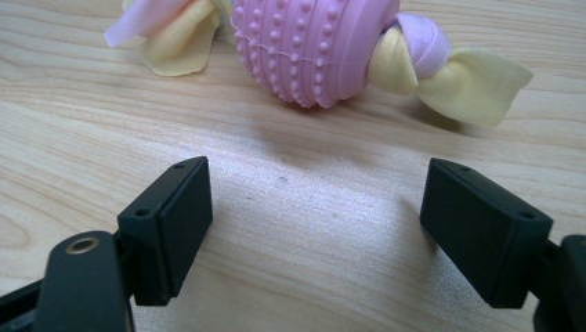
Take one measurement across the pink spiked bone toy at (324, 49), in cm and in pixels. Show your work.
True span ≈ 14.5 cm
Endpoints: (111, 27), (529, 72)
Span in pixels = √((529 − 111)² + (72 − 27)²) = 420 px
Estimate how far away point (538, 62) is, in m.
0.137
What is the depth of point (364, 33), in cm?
8.6
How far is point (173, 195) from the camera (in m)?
0.068
